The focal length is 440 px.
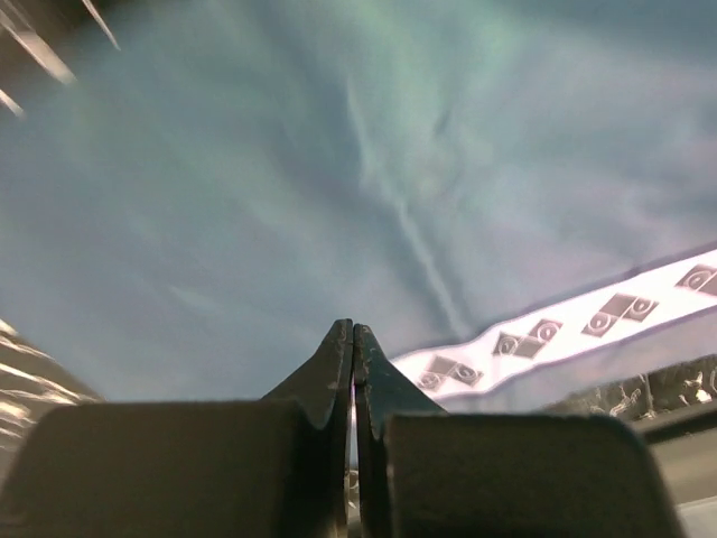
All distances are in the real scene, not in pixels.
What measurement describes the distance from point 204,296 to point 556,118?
0.177 m

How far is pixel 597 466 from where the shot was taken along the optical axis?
1.23 inches

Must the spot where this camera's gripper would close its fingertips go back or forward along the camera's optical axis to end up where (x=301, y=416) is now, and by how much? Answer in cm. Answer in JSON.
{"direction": "back", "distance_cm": 10.9}

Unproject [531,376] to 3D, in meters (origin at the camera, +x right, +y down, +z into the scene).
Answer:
(0.107, 0.064, 0.271)

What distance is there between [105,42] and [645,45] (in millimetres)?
189

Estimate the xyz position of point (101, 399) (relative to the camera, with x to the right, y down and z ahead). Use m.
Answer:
(-0.159, 0.078, 0.266)

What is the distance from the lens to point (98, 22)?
0.143 meters

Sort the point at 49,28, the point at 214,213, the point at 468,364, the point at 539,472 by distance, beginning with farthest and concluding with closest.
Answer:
the point at 468,364, the point at 214,213, the point at 49,28, the point at 539,472

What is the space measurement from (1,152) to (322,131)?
125mm

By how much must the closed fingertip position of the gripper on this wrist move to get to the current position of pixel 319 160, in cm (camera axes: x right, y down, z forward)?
(-1.4, -6.5, 2.7)

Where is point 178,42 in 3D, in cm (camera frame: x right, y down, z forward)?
(-6.2, -7.9, 14.7)

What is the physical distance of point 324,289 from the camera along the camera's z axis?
21.9 cm

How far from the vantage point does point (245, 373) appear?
0.257 metres

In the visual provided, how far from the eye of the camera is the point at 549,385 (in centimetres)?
27.8

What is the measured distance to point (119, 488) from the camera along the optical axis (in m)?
0.030

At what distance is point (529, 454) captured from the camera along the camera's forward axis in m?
0.032

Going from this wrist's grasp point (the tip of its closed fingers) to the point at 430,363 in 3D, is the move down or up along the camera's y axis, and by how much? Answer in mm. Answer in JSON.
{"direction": "down", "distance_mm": 34}

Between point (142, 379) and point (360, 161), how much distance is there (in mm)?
185

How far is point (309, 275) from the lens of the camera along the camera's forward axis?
0.699 feet

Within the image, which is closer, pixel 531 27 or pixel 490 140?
pixel 531 27

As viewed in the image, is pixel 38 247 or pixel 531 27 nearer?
pixel 531 27

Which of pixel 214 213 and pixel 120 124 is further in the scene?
pixel 214 213

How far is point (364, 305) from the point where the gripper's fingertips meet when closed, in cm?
7.8

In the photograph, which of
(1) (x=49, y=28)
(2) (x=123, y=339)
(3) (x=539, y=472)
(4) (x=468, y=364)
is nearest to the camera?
(3) (x=539, y=472)

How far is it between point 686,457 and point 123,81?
0.446 meters

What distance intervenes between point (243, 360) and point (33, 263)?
11.2cm

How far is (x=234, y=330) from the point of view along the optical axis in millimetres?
234
